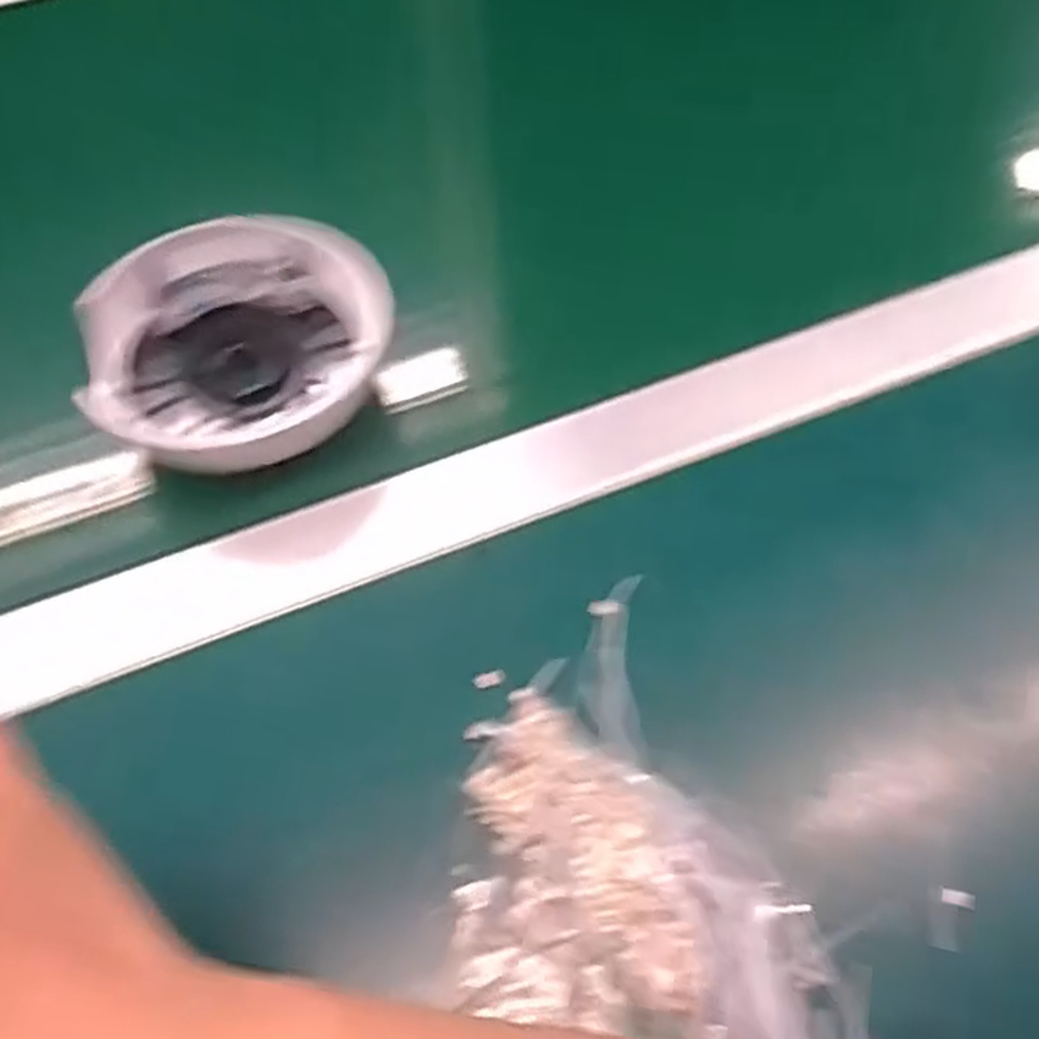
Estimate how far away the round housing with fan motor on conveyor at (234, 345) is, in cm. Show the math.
Endpoints: (75, 315), (395, 315)
Actual size ≈ 12.8 cm
Size in the image = 395 - 75 = 320 px
Focal length ≈ 990 px
Depth = focal length · actual size / size in the image = 990 · 12.8 / 320 = 39.6 cm
